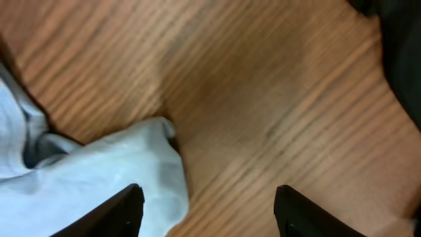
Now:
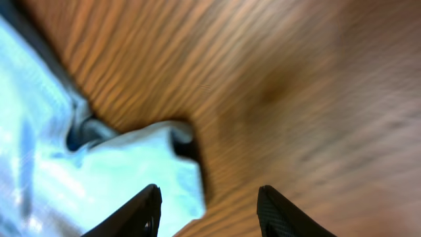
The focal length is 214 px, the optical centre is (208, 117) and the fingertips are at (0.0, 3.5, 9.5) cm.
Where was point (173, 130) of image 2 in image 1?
[163, 122]
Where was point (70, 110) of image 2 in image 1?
[23, 121]
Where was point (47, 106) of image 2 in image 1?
out of view
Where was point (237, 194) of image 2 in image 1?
[215, 186]
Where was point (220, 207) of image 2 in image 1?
[198, 206]
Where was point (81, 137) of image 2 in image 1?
[37, 154]
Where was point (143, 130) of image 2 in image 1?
[127, 129]
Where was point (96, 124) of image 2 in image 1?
[54, 139]
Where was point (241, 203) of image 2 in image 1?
[218, 195]
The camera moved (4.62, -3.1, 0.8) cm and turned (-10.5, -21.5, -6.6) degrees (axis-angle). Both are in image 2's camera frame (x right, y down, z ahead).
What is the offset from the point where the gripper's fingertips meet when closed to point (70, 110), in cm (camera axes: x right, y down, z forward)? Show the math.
Same point in image 1: (23, 121)
Lens distortion: small
With the camera's turn undone = (23, 121) rotated by (10.5, 21.5, 6.6) degrees = (133, 71)
Disparity in x = 133 - 70 = 63 px
Pixels from centre = 133 - 208 = -75 px
Depth = (focal length * move right - pixels from centre * move ahead) / disparity = (214 * 4.62 - (-75) * 0.8) / 63 = (988.68 - (-60)) / 63 = 1048.68 / 63 = 16.6 cm
Right of the camera = (x - centre x) * depth / focal length = (70 - 208) * 16.6 / 214 = -10.7 cm
Down from the camera = (y - centre y) * depth / focal length = (110 - 117) * 16.6 / 214 = -0.5 cm
Offset = (right, down, depth) - fingertips = (-10.7, -0.5, 16.6) - (0.0, 3.5, 9.5) = (-10.7, -4.0, 7.1) cm
Would the fingertips close on that exact spot? no
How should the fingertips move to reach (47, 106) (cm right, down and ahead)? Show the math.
Same point in image 1: out of view, so can't triangulate
Depth ~ 19.3 cm
Right of the camera ~ -14.8 cm
Down from the camera ~ -1.0 cm
Offset = (right, down, depth) - fingertips = (-14.8, -1.0, 19.3) - (0.0, 3.5, 9.5) = (-14.8, -4.5, 9.8) cm
Would the fingertips close on that exact spot? no
